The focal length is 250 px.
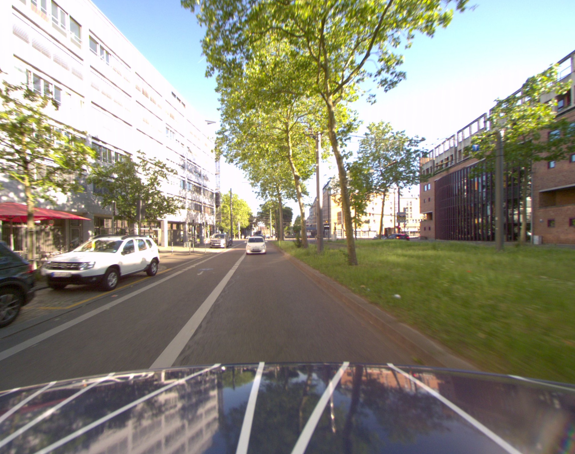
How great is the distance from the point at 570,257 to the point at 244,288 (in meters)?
13.7

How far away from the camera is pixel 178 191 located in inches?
1420

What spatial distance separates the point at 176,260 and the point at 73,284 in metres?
10.4

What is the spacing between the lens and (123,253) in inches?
328

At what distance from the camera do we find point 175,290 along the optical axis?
24.9 ft

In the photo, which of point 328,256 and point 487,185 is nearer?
point 328,256

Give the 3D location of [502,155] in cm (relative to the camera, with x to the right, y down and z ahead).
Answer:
(1205, -402, 1578)

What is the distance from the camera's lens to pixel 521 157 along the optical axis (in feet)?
52.6

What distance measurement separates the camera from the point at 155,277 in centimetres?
978

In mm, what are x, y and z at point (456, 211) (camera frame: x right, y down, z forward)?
(27387, -2457, 44437)

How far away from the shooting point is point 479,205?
132ft

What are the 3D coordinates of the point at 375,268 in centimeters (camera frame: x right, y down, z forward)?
(309, 151, 937)

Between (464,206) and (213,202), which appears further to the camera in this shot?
(213,202)

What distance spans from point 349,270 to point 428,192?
6124 centimetres

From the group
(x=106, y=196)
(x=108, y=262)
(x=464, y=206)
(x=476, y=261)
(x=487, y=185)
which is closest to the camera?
(x=108, y=262)

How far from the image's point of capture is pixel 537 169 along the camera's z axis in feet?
110

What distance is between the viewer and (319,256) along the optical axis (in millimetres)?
13914

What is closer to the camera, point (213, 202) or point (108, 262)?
point (108, 262)

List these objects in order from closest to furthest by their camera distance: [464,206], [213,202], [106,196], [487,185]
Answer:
[106,196], [487,185], [464,206], [213,202]

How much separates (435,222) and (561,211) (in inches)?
1107

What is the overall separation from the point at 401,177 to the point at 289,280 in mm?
26405

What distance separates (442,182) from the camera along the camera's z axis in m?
49.5

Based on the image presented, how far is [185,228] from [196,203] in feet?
18.7
